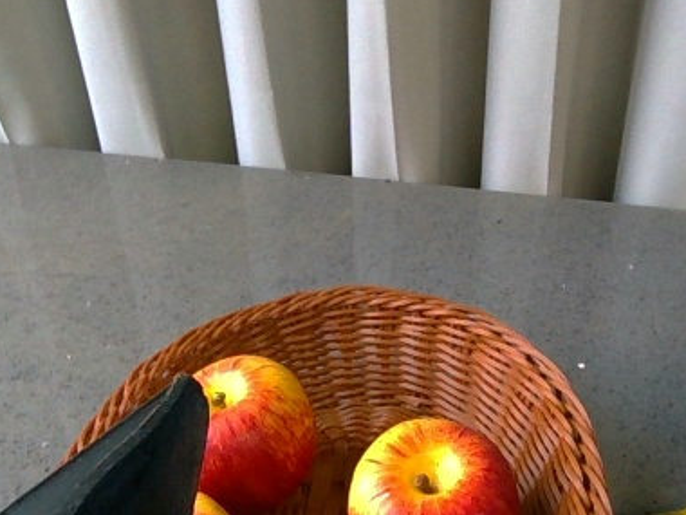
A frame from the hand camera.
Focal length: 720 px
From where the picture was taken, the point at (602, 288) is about 53.9cm away.
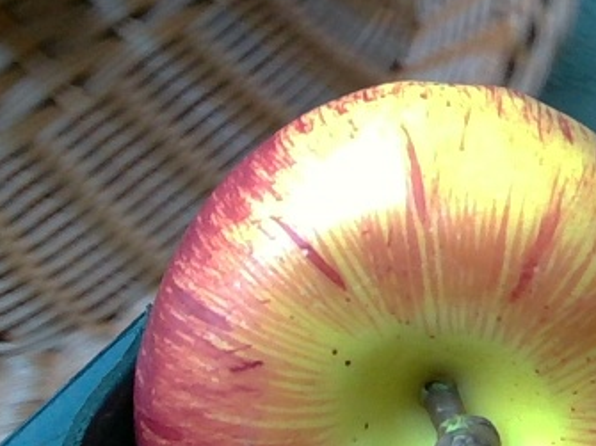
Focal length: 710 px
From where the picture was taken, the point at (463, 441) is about 6.7cm away.
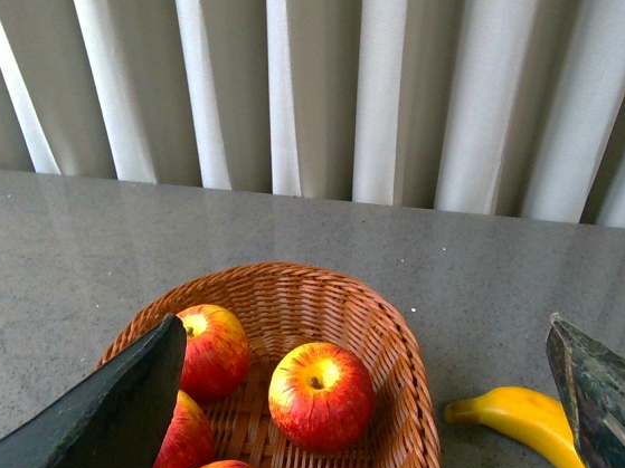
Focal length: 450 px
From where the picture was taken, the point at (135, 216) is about 67.0cm away.
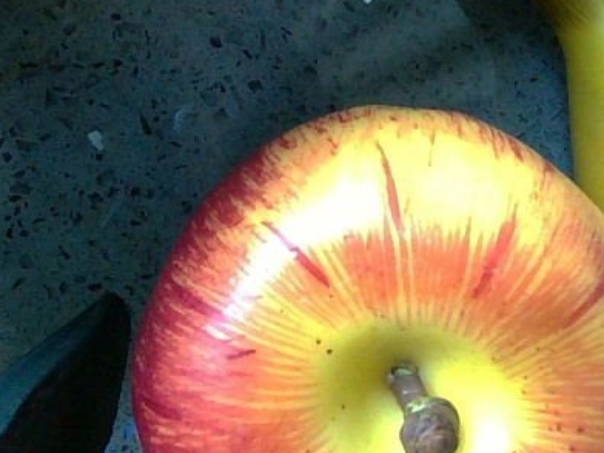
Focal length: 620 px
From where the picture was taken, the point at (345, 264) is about 6.9cm away.
